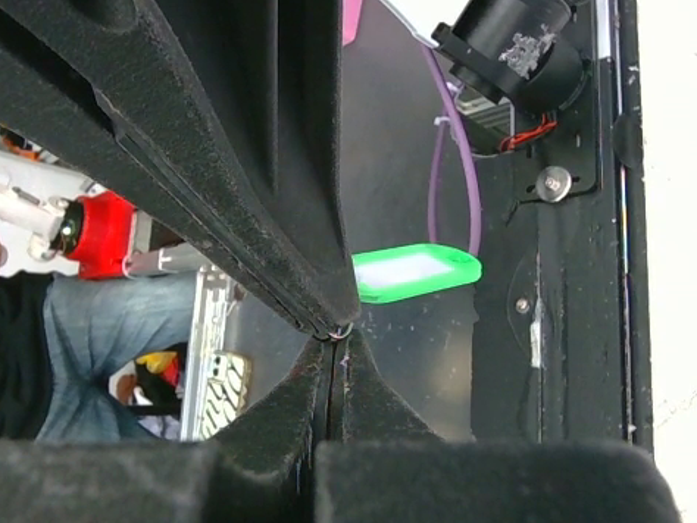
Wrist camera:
[request] How far off is the point at <338, 256> from whoever took this picture?
[reply] 12.4 cm
[request] How far off is the point at <321, 87> from whoever took this picture?
[reply] 12.4 cm
[request] How far off is the point at <694, 357> from whoever took this picture?
[reply] 37.1 cm
[request] How far off is the point at <584, 509> from whoever took this picture?
[reply] 3.1 cm
[request] How far off is the point at <334, 85> from whoever took this picture?
[reply] 12.4 cm
